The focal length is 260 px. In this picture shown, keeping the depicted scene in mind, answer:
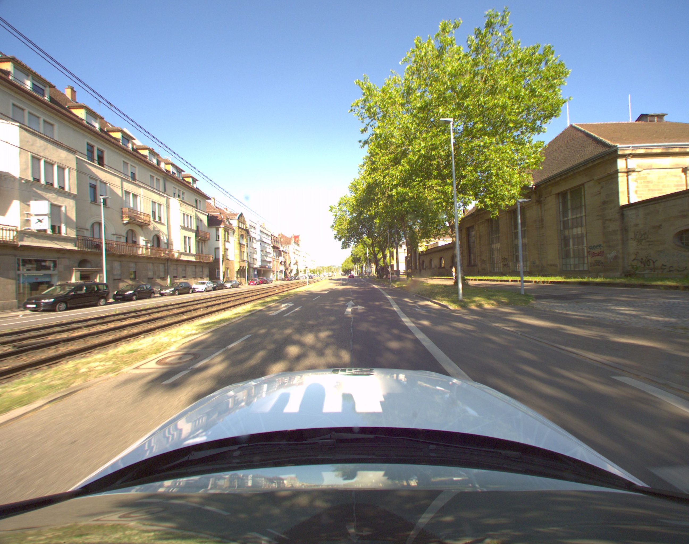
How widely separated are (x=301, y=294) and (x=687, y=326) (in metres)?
19.7

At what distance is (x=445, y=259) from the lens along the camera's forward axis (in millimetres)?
43934

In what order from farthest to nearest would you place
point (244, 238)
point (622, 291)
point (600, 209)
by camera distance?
1. point (244, 238)
2. point (600, 209)
3. point (622, 291)

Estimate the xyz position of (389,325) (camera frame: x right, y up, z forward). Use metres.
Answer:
(1.25, -1.68, 7.96)

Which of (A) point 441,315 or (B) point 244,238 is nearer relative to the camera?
(A) point 441,315

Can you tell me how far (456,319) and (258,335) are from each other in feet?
21.1

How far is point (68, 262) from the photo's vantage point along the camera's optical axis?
21691 mm

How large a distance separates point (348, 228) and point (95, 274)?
1492 inches

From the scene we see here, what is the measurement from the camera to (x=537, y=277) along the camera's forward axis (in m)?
21.2

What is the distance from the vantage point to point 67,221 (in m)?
21.0

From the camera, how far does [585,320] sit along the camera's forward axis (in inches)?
284

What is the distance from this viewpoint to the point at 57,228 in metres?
20.6

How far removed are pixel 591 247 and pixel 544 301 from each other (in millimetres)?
11831

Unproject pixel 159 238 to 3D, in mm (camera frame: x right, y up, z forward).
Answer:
(-24238, 4057, 32843)

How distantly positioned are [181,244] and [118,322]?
98.3 ft

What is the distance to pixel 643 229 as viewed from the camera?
15.0 m

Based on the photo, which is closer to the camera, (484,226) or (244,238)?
(484,226)

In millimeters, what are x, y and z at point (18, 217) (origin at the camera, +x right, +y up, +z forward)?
(-22957, 3646, 17869)

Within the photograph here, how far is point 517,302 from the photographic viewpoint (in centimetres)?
1089

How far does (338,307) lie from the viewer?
1236 cm

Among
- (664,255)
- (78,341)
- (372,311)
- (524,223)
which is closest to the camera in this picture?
(78,341)

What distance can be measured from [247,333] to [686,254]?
21.1 m
